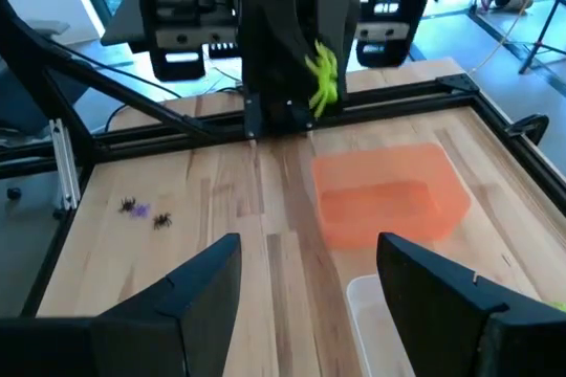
**sideways and vertical correction to aim the gripper at the lime green spider at 323,69 (inches)? Roughly is fine. Format: JSON Count left and down as positive.**
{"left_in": 0, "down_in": -2}

**How far must you still advance to be level with the lime green spider at 323,69 (inches)? Roughly is fine. Format: JSON**
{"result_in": 4}

